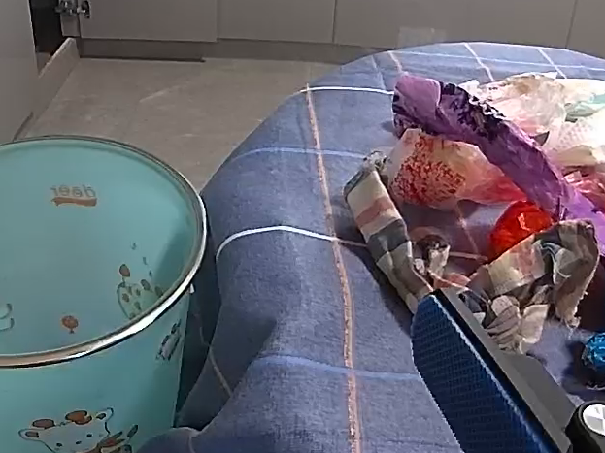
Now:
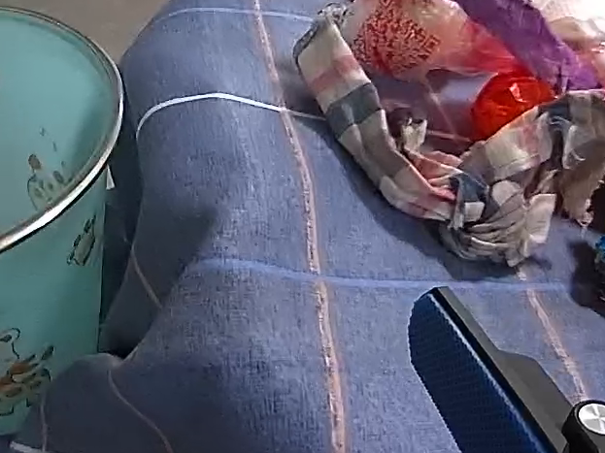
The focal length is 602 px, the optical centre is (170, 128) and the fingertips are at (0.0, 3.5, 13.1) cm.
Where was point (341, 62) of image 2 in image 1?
[379, 202]
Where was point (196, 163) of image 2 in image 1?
[263, 284]
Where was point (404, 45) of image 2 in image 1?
[435, 182]
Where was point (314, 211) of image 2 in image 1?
[351, 322]
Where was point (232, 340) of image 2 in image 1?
[283, 416]
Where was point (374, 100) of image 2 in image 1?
[403, 233]
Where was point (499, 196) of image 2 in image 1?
[497, 308]
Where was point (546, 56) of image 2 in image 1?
[547, 191]
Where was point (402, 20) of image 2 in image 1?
[433, 162]
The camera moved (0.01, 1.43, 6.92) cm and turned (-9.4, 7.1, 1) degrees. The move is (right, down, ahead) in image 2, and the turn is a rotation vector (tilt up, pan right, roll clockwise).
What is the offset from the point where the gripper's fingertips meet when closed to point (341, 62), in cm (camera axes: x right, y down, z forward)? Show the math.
In image 1: (379, 202)
Lens distortion: too large to triangulate
Depth ≈ 23.9 cm
Right of the camera ≈ 7.0 cm
Down from the camera ≈ -2.7 cm
Offset = (right, down, depth) − fingertips = (7.0, -2.7, 23.9) − (0.0, 3.5, 13.1) = (7.0, -6.2, 10.8) cm
Is that point where the fingertips would close? no
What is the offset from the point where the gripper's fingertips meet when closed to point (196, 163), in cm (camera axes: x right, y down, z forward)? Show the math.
In image 1: (263, 284)
Lens distortion: too large to triangulate
Depth ≈ 22.3 cm
Right of the camera = (x − centre x) × depth / focal length = (196 − 170) × 22.3 / 602 = 1.0 cm
Down from the camera = (y − centre y) × depth / focal length = (163 − 128) × 22.3 / 602 = 1.3 cm
Offset = (right, down, depth) − fingertips = (1.0, 1.3, 22.3) − (0.0, 3.5, 13.1) = (1.0, -2.2, 9.2) cm
Is that point where the fingertips would close? no
